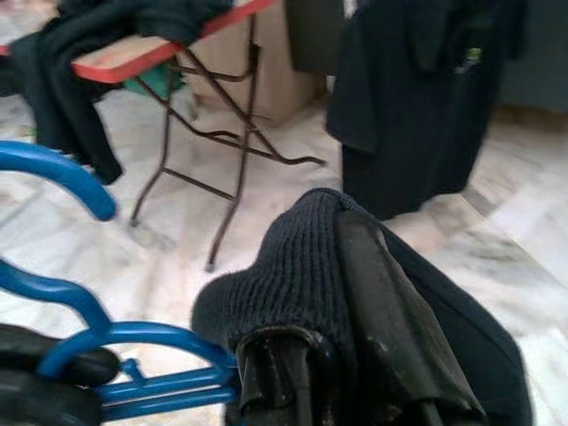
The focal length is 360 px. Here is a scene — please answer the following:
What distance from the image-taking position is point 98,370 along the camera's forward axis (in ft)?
0.490

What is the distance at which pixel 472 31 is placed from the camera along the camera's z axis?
64.3 centimetres

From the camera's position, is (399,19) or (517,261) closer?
(399,19)

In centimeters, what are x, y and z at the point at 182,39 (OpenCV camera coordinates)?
(-15.3, -25.3, 53.4)

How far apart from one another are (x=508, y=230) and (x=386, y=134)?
22.73 inches

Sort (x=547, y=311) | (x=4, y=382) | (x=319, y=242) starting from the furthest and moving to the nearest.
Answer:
(x=547, y=311) → (x=4, y=382) → (x=319, y=242)

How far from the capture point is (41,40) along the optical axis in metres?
0.554

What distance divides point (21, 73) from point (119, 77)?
203 mm

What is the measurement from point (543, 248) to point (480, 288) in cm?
24.0

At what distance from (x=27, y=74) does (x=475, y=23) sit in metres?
0.751

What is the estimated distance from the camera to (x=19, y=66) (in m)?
0.562

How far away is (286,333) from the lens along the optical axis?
63 millimetres

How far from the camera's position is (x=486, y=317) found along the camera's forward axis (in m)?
0.144

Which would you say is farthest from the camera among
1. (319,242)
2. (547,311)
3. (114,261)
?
(114,261)

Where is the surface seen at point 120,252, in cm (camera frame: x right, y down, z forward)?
(-56.3, 15.3, 121.8)

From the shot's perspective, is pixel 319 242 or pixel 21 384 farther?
pixel 21 384

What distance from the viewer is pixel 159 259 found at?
3.835 feet

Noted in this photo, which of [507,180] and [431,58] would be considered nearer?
[431,58]

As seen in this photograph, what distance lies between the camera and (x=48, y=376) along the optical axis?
0.476 ft

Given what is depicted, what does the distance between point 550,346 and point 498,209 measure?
43.9cm

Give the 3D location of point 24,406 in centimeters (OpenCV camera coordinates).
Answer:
(-10.1, 7.7, 13.8)

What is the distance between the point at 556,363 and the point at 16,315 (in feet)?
4.768

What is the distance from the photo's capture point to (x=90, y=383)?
15.1 centimetres
